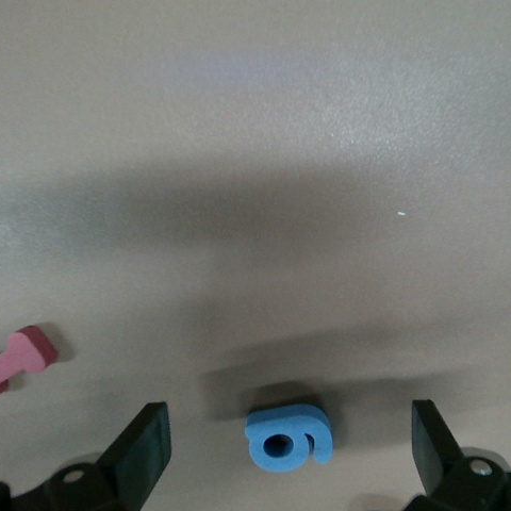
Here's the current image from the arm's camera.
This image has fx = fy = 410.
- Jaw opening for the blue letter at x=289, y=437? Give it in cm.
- 3.3 centimetres.
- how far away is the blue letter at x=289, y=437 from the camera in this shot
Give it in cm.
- 15.7 centimetres.
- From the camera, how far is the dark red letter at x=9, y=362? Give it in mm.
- 149 millimetres.
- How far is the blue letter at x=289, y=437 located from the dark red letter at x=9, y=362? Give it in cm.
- 10.7 centimetres.
